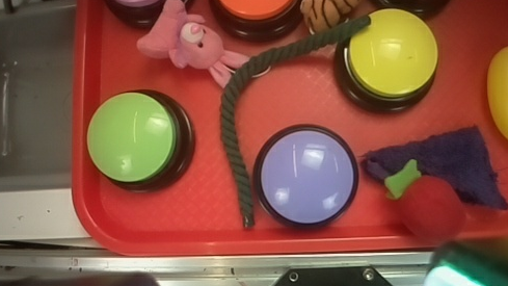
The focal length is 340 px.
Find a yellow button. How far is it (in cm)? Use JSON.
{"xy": [393, 54], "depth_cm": 27.0}
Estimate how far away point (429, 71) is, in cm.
27.2
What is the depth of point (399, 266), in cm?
29.3
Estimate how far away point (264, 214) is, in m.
0.300
